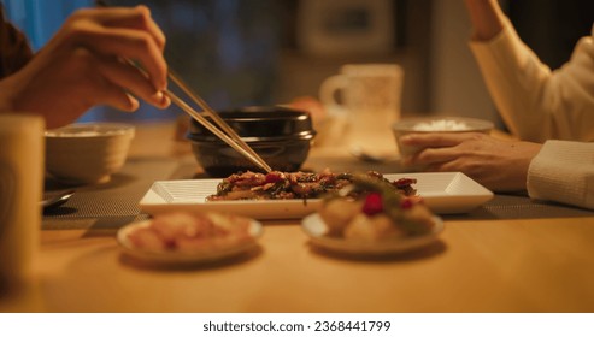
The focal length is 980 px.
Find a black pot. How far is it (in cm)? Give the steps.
Position in the image: (258, 135)
Opposite edges: (192, 149), (315, 131)
Span in the image = sqrt((315 - 192)**2 + (149 - 131)**2) = 124 px
True span ~ 13.2 cm
Distance from the camera = focal length * true span / span in the image = 980 * 13.2 / 124 = 104.3 cm
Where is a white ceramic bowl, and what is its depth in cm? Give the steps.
Position in the image: (436, 128)
Opposite edges: (394, 132), (490, 122)
Span in the image = sqrt((490 - 394)**2 + (132 - 122)**2) = 97 px
True span ~ 11.5 cm
Distance from the camera = focal length * true span / span in the image = 980 * 11.5 / 97 = 116.2 cm
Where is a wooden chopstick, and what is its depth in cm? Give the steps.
Position in the image: (218, 131)
Opposite edges: (165, 92), (271, 170)
Span in the image = sqrt((271 - 165)**2 + (170 - 92)**2) = 132 px
True span ~ 13.1 cm
Distance from the camera = focal length * true span / span in the image = 980 * 13.1 / 132 = 97.3 cm
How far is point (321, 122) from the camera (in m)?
1.342
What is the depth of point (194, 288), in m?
0.726
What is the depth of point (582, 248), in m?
0.797
